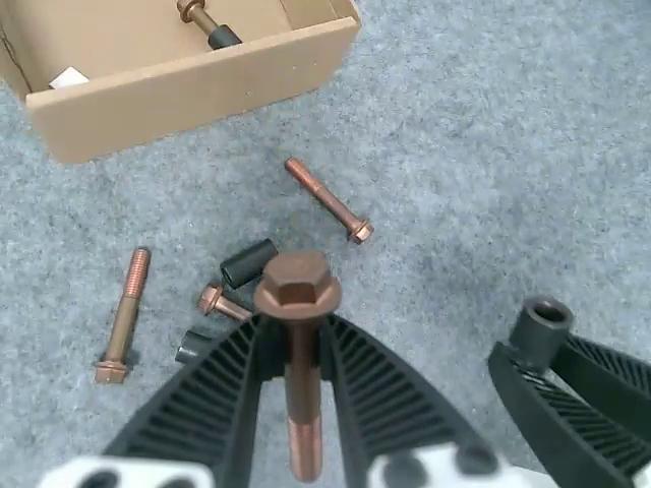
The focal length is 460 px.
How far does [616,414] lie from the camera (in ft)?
0.558

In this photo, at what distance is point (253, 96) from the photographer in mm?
300

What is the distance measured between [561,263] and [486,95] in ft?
0.496

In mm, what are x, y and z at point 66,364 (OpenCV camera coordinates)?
(-138, 64, 246)

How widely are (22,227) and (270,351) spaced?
21.2 centimetres

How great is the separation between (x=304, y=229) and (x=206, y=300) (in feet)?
0.269

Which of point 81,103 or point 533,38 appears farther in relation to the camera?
point 533,38

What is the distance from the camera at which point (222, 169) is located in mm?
302

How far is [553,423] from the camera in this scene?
14.9 centimetres

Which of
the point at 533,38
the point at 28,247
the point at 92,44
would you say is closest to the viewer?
the point at 28,247

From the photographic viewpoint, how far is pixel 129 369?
0.254 metres

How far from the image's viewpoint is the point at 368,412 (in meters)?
0.091

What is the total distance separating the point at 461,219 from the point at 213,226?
183mm

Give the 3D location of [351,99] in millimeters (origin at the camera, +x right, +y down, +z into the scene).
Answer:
(20, -109, 346)

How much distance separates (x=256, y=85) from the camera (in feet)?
0.948

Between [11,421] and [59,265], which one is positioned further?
[59,265]

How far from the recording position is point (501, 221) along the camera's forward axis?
35.7 centimetres
